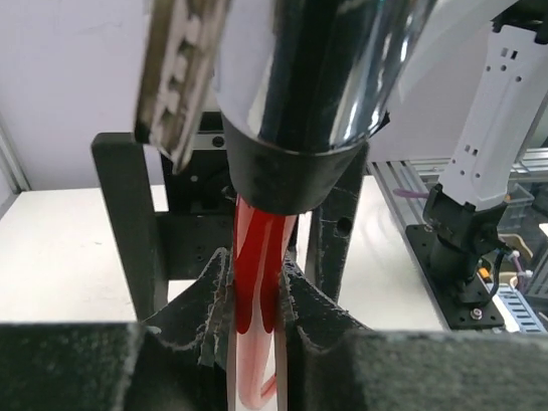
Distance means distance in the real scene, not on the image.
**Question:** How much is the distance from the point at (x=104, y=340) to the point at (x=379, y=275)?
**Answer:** 0.576 metres

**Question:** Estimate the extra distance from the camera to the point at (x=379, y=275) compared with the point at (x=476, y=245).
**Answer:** 0.079 metres

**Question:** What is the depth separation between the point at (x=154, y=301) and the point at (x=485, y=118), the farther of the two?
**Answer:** 0.249 metres

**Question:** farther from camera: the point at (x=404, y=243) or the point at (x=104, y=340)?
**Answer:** the point at (x=404, y=243)

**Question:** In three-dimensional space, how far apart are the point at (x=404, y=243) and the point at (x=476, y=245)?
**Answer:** 0.139 metres

